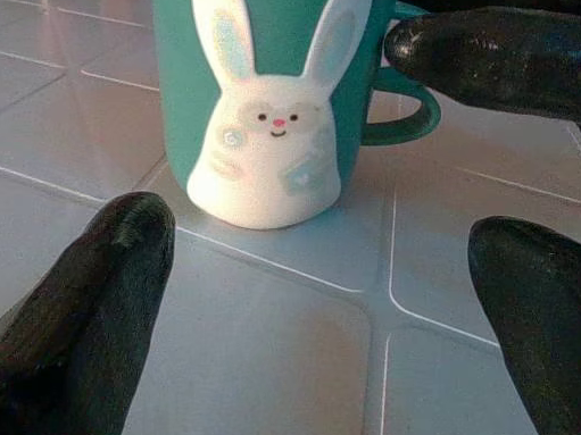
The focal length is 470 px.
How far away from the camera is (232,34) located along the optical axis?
0.129m

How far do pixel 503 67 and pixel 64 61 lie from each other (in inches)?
11.19

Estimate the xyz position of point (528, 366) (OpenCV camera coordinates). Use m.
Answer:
(0.041, 0.025, 0.080)

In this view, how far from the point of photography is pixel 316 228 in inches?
7.40

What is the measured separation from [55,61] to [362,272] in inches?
10.24

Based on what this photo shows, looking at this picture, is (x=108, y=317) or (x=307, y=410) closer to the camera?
(x=108, y=317)

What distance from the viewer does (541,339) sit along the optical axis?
0.252 ft

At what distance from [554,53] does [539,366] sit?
8.8cm

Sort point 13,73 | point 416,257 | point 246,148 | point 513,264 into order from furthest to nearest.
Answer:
point 13,73 → point 416,257 → point 246,148 → point 513,264

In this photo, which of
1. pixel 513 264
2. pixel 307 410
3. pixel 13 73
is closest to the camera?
pixel 513 264

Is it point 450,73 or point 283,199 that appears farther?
point 283,199

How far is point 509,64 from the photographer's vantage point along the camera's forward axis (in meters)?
0.128

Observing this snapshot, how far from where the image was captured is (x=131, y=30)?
0.370 meters

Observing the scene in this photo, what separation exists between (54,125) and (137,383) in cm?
20.0

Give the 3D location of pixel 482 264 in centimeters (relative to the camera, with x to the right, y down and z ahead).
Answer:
(4.0, 1.0, 9.6)

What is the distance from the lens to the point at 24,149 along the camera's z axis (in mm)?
218

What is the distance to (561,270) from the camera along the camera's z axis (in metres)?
0.075

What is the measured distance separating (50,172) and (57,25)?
225mm

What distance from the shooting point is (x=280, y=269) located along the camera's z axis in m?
0.169

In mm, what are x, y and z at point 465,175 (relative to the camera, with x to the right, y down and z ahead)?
(87, -21, 229)

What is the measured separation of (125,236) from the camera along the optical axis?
0.256ft

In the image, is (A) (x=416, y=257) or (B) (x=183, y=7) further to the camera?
(A) (x=416, y=257)

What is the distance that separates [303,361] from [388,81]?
102 millimetres
